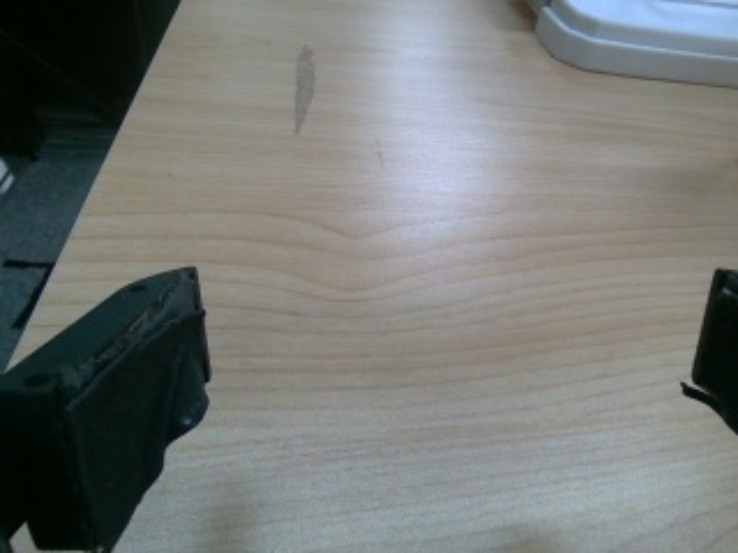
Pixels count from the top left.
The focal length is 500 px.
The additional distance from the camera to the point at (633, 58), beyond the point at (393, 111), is 2 inches.
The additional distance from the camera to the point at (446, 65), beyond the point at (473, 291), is 5 inches.
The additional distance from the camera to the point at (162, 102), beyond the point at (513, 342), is 3 inches.
